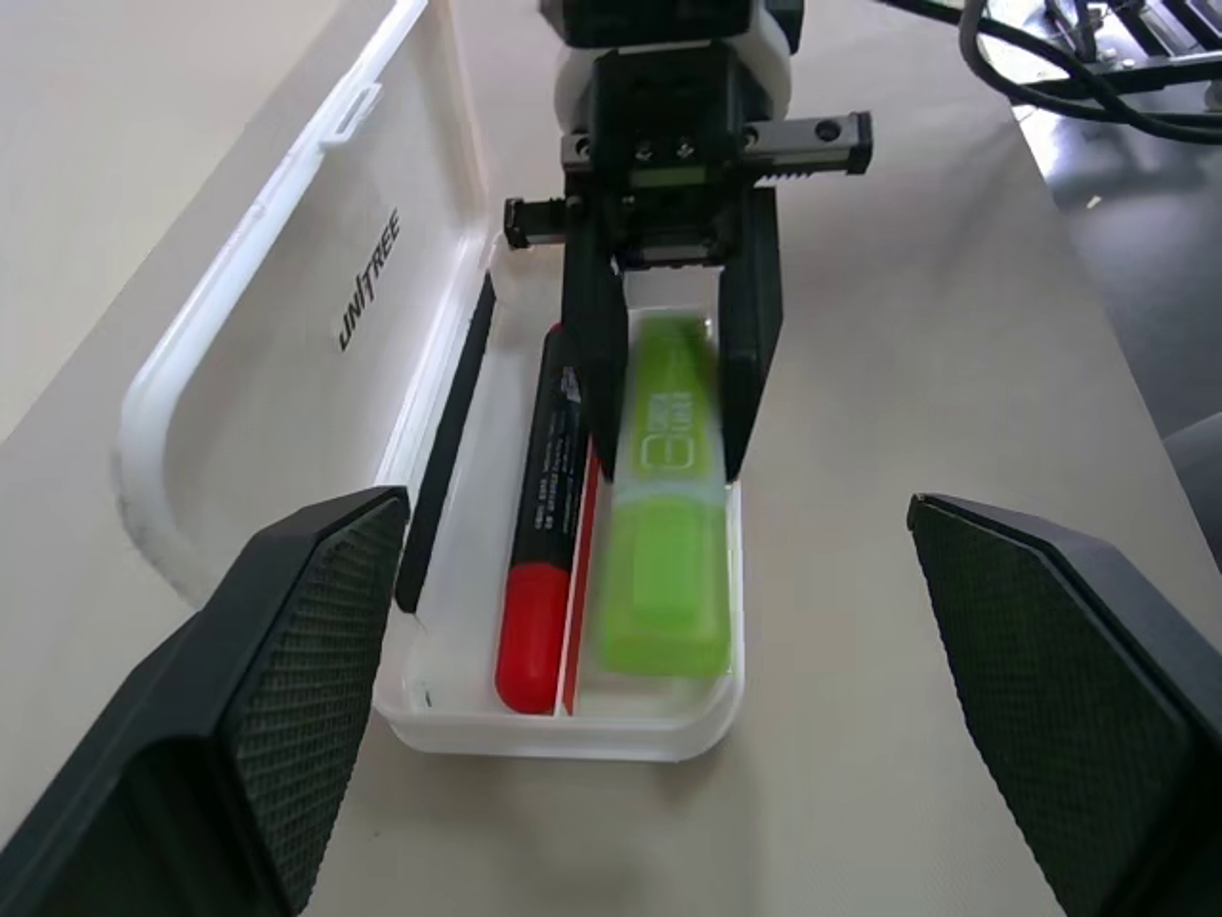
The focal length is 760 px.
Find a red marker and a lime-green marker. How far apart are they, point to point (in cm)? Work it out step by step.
Red marker: pixel (545, 579), depth ≈ 18.3 cm
Lime-green marker: pixel (659, 501), depth ≈ 16.7 cm
Gap across the image ≈ 3.3 cm
Depth gap = 18.3 - 16.7 = 1.6 cm
Total distance = √(gap across the image² + depth gap²) = √(3.3² + 1.6²) = 3.7 cm
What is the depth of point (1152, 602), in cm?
6.7
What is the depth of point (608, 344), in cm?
17.7
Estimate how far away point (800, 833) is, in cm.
14.9
